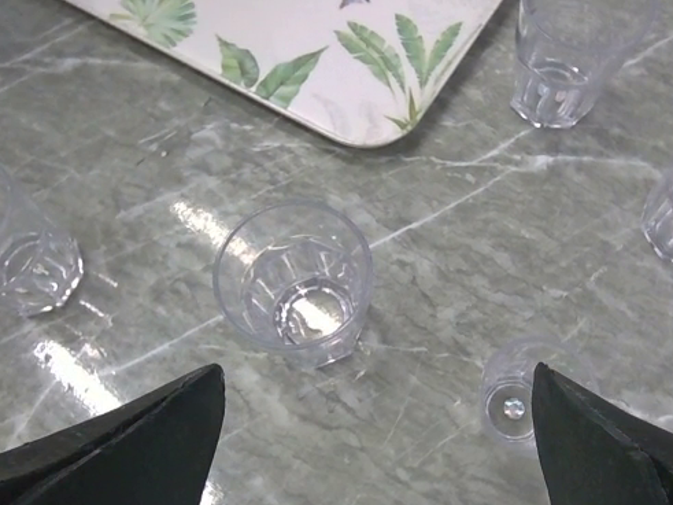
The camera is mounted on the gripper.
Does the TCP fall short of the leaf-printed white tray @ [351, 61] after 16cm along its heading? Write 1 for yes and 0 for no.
1

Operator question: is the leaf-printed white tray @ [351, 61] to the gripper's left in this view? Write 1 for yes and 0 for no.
1

